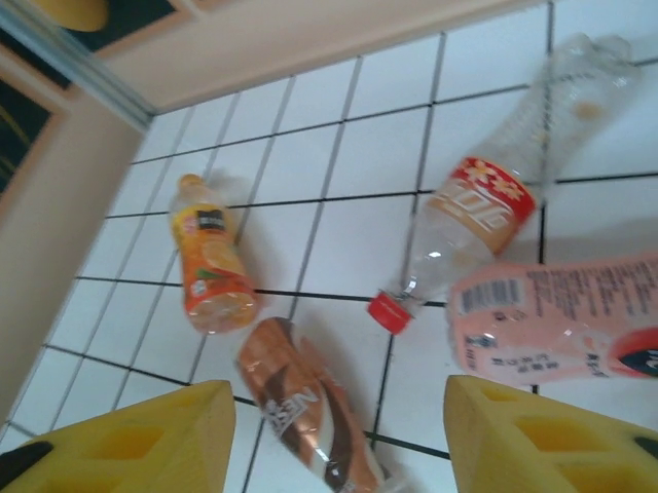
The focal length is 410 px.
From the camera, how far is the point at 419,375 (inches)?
approx. 11in
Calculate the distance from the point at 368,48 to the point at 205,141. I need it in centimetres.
approx. 26cm
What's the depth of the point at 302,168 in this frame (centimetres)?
approx. 44cm
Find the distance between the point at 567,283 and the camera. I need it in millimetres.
approx. 211mm
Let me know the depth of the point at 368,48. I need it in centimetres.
approx. 48cm
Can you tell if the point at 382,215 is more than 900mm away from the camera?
no
